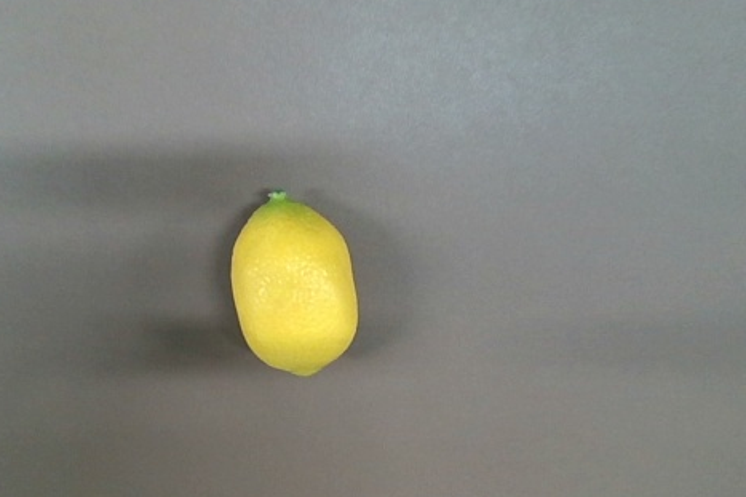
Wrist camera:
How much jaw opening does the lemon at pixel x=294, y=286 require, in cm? Approximately 6 cm.
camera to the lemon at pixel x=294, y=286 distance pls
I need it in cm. Close to 28 cm.
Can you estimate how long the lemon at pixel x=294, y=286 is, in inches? It comes to about 4 in.
